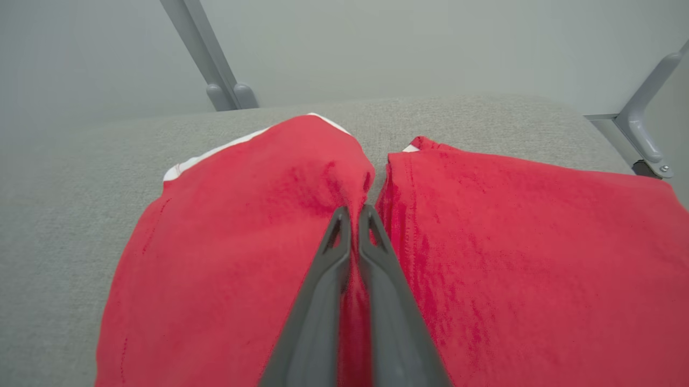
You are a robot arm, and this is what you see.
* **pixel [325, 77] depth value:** 58.4 cm
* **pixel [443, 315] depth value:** 13.4 cm
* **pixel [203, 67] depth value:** 58.1 cm
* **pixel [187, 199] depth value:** 16.5 cm
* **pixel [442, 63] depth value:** 55.2 cm
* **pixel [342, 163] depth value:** 14.6 cm
